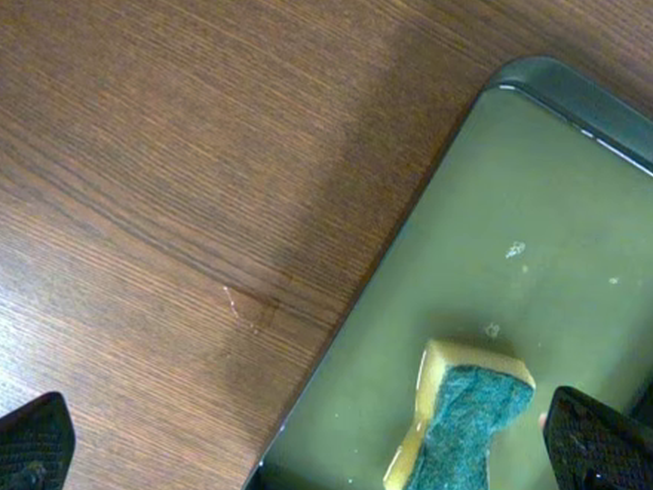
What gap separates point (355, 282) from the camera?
265 millimetres

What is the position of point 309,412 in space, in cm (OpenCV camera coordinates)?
(-1.0, 9.5, 27.5)

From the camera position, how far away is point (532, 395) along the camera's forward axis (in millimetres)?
252

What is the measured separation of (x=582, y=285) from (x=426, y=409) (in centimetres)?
11.0

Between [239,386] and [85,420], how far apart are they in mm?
92

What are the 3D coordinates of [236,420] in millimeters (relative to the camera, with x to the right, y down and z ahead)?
(-52, 101, 276)

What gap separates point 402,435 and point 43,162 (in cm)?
24.8

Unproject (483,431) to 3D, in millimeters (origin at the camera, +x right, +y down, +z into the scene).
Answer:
(82, 98, 255)

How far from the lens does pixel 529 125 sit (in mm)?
251

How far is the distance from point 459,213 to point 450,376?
3.35 inches

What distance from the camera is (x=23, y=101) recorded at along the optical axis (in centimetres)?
24.1

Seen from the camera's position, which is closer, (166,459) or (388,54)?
(388,54)

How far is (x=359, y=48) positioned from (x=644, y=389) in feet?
0.818

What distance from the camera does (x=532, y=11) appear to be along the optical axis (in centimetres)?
24.5

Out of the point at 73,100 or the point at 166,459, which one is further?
the point at 166,459

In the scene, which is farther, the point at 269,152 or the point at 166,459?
the point at 166,459

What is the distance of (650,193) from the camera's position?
260mm

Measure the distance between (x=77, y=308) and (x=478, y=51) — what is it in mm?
253

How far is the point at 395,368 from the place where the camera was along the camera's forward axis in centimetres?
27.3

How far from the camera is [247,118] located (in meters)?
0.247

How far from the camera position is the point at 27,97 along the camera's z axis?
240mm
